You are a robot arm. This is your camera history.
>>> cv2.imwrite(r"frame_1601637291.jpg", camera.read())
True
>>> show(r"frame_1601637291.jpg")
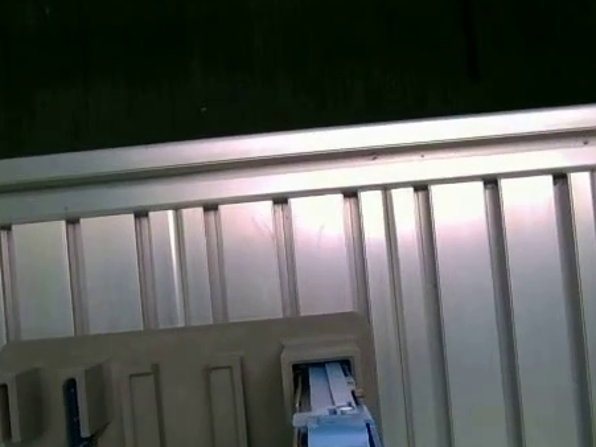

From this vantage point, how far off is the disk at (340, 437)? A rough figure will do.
about 14 cm
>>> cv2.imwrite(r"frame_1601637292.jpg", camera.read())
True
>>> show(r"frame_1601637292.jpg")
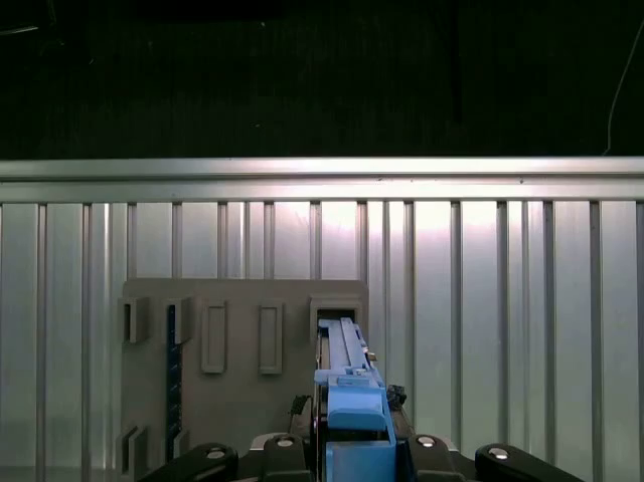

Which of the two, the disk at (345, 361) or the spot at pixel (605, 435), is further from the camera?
the spot at pixel (605, 435)
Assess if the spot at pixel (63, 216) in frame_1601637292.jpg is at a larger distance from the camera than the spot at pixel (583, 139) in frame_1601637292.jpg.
no
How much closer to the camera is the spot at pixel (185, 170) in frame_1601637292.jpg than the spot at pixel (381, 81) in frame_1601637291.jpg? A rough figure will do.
74 cm
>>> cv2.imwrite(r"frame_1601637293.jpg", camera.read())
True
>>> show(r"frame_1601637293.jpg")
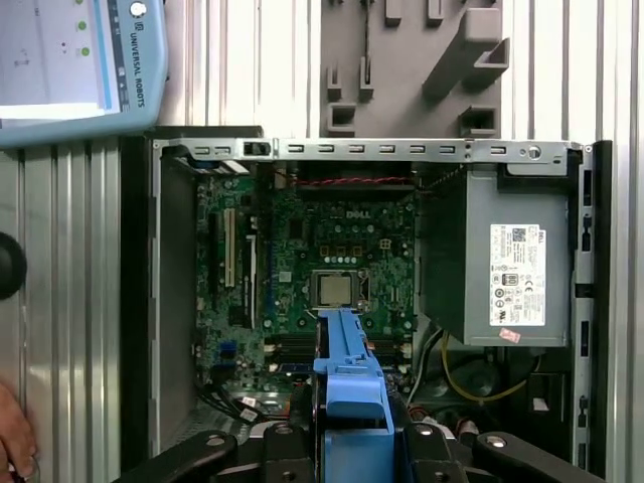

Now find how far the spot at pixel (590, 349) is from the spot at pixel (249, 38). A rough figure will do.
about 46 cm
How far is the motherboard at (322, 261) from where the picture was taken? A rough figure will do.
about 44 cm
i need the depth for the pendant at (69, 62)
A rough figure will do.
about 43 cm
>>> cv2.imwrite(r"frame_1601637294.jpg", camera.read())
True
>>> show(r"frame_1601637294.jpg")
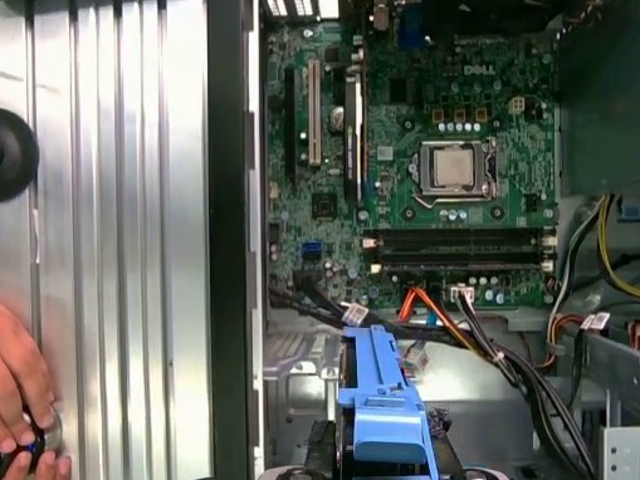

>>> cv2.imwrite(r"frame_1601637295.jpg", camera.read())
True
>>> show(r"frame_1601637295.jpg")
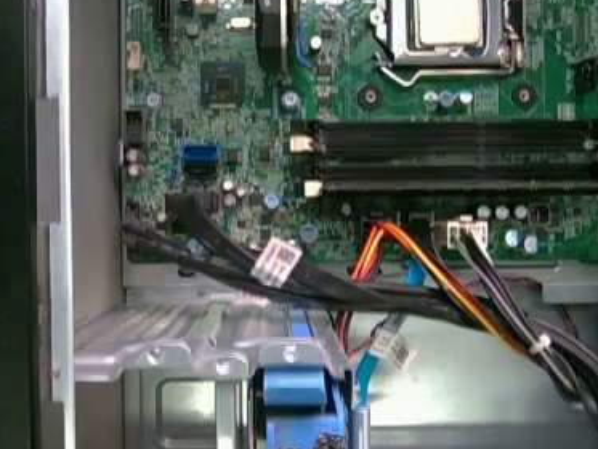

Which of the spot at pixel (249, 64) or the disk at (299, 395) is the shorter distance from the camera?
the disk at (299, 395)
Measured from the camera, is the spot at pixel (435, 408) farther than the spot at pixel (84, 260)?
yes
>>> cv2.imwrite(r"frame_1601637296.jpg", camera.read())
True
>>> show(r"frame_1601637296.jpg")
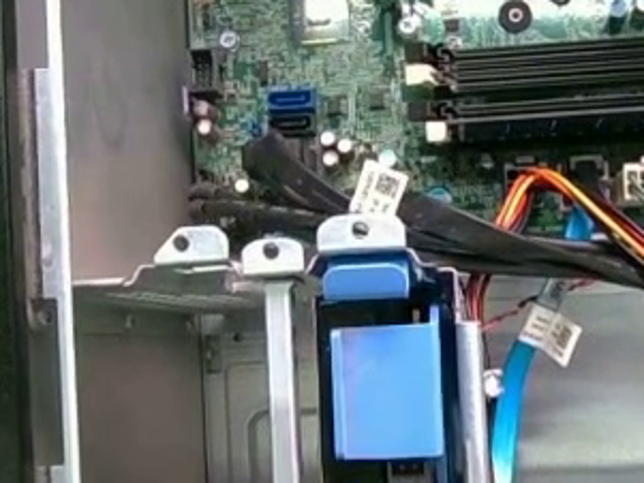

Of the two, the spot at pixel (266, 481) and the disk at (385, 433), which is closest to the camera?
the disk at (385, 433)
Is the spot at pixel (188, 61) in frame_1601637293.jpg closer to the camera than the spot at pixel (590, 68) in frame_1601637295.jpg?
no
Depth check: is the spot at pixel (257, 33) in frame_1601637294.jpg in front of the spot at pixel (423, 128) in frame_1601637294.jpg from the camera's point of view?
yes
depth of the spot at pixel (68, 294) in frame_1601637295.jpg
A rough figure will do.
about 16 cm
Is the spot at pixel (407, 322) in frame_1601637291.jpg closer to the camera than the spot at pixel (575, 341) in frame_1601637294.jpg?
yes
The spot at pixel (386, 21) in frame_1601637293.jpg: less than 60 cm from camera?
yes
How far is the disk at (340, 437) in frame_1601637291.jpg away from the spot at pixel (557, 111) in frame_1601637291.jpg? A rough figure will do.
about 24 cm
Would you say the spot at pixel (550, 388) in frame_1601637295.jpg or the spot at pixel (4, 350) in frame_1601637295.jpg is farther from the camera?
the spot at pixel (550, 388) in frame_1601637295.jpg
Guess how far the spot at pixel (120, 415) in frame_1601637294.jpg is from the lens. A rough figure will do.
about 46 cm
